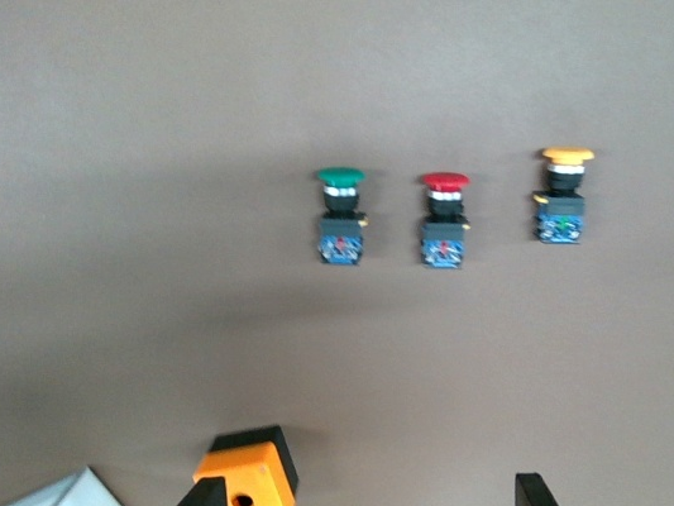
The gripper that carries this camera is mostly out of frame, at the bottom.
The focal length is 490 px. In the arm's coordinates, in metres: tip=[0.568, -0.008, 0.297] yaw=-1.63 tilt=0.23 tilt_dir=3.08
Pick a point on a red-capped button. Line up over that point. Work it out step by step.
Red-capped button: pixel (441, 182)
Going straight down, the gripper lands at: (388, 260)
Error right in the picture ~ 0.046 m
Error up in the picture ~ 0.071 m
Picture right, in the arm's axes = (cos(yaw), sin(yaw)) = (cos(-1.63), sin(-1.63)) = (-0.059, -0.998)
Picture up, in the arm's axes = (-sin(yaw), cos(yaw)) = (0.998, -0.059)
Move = error right * picture right + error up * picture up = 0.046 * (-0.059, -0.998) + 0.071 * (0.998, -0.059) = (0.068, -0.050) m
New position = tip + move = (0.568, -0.008) + (0.068, -0.050) = (0.636, -0.058) m
Distance to move = sqrt(0.068**2 + (-0.050)**2) = 0.084 m
Lined up before moving (within 0.02 m)? 0.084 >= 0.02, so no
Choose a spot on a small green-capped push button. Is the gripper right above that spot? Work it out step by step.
Small green-capped push button: pixel (334, 176)
Going straight down, the gripper lands at: (388, 260)
Error right in the picture ~ -0.040 m
Error up in the picture ~ 0.077 m
Picture right, in the arm's axes = (cos(yaw), sin(yaw)) = (cos(-1.63), sin(-1.63)) = (-0.059, -0.998)
Picture up, in the arm's axes = (-sin(yaw), cos(yaw)) = (0.998, -0.059)
Move = error right * picture right + error up * picture up = -0.040 * (-0.059, -0.998) + 0.077 * (0.998, -0.059) = (0.079, 0.035) m
New position = tip + move = (0.568, -0.008) + (0.079, 0.035) = (0.647, 0.027) m
Distance to move = sqrt(0.079**2 + 0.035**2) = 0.086 m
Lined up (within 0.02 m)? 0.086 >= 0.02, so no
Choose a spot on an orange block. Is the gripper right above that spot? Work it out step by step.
Orange block: pixel (253, 461)
Going straight down, the gripper lands at: (388, 260)
Error right in the picture ~ -0.127 m
Error up in the picture ~ -0.176 m
Picture right, in the arm's axes = (cos(yaw), sin(yaw)) = (cos(-1.63), sin(-1.63)) = (-0.059, -0.998)
Picture up, in the arm's axes = (-sin(yaw), cos(yaw)) = (0.998, -0.059)
Move = error right * picture right + error up * picture up = -0.127 * (-0.059, -0.998) + (-0.176) * (0.998, -0.059) = (-0.168, 0.137) m
New position = tip + move = (0.568, -0.008) + (-0.168, 0.137) = (0.400, 0.129) m
Distance to move = sqrt((-0.168)**2 + 0.137**2) = 0.217 m
Lined up (within 0.02 m)? 0.217 >= 0.02, so no
